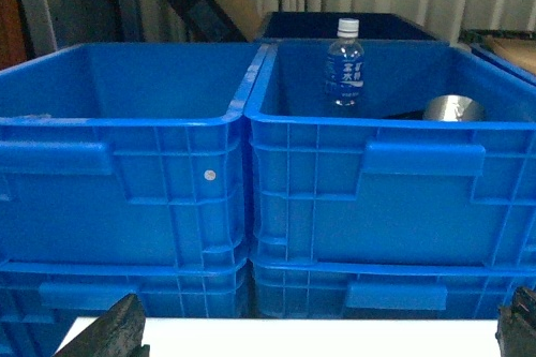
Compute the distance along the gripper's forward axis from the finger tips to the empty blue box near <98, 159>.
26.2 cm
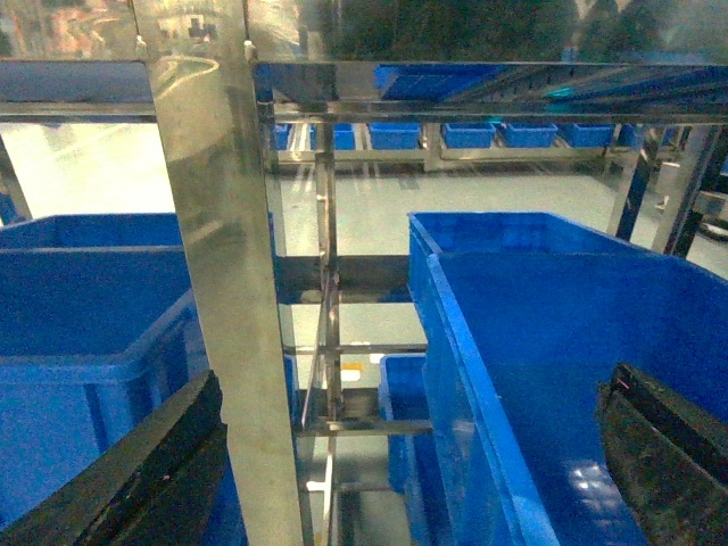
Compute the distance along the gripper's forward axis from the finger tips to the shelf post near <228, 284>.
9.2 cm
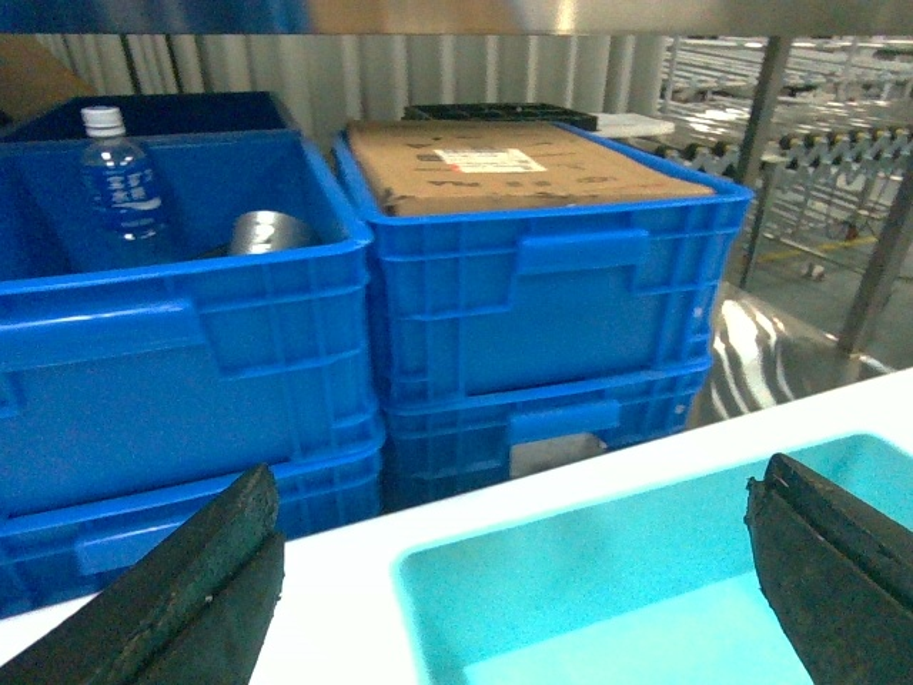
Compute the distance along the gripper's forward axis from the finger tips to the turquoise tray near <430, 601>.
11.6 cm
